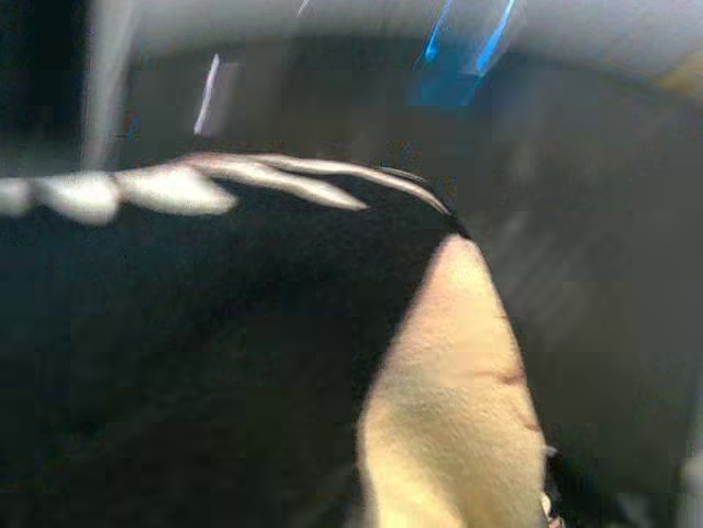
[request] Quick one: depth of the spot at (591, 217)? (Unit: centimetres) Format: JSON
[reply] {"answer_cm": 23.6}
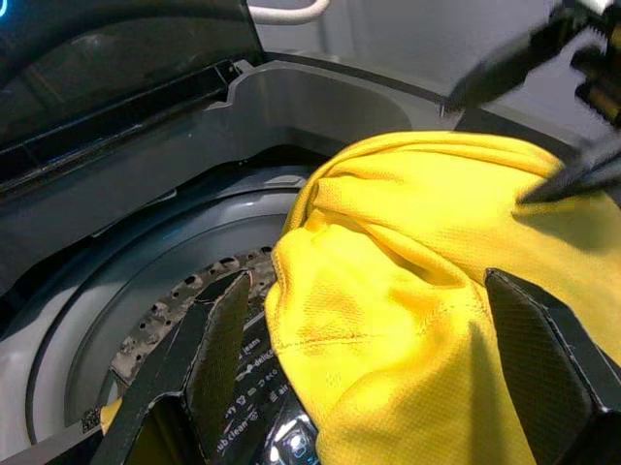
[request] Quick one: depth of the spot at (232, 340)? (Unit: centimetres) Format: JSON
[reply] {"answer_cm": 9.6}
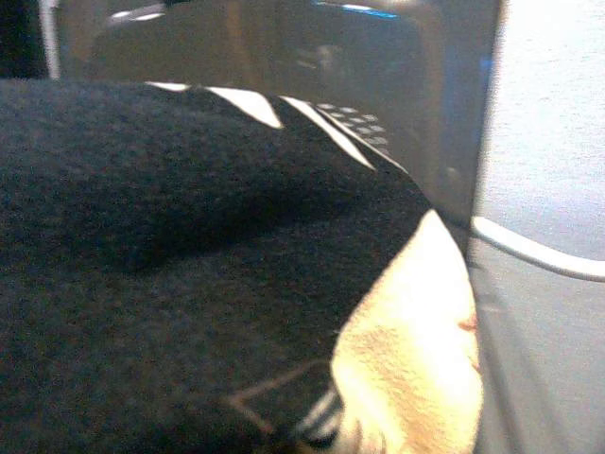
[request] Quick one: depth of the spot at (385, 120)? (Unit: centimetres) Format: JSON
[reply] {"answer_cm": 31.3}
